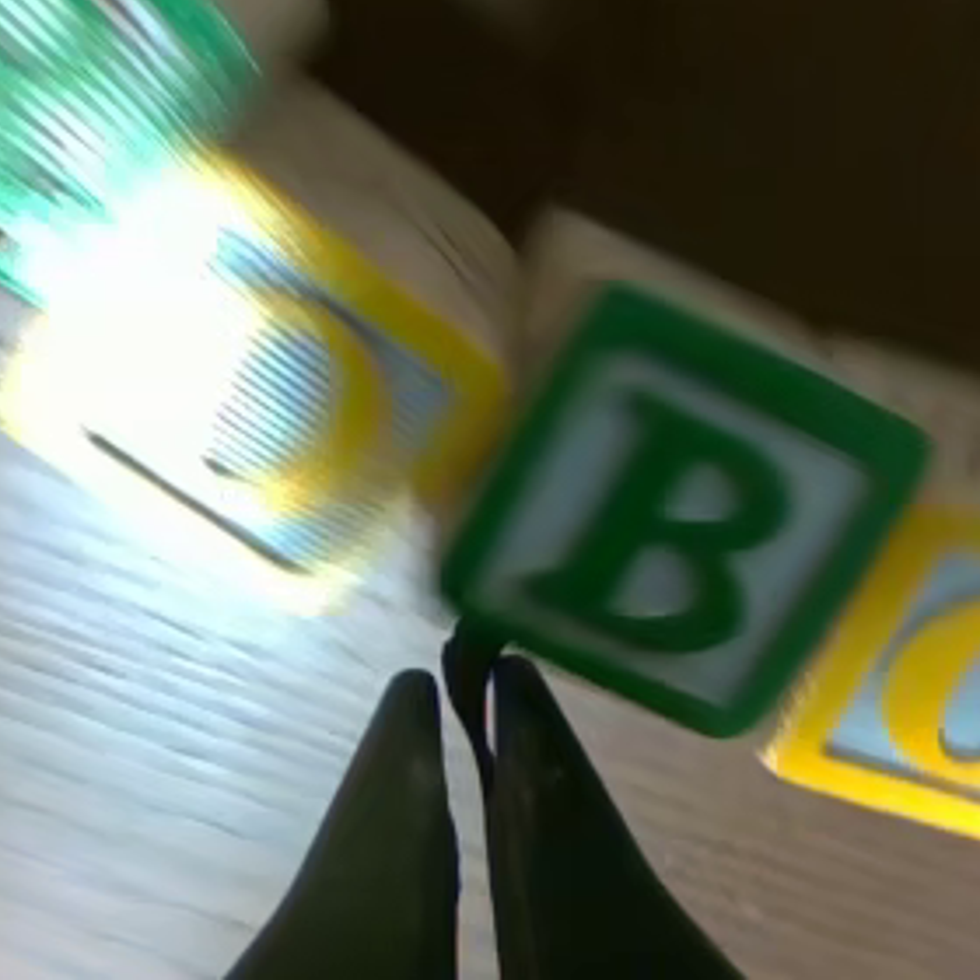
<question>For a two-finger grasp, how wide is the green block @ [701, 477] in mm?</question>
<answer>30 millimeters</answer>
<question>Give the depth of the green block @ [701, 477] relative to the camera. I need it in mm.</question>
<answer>87 millimeters</answer>
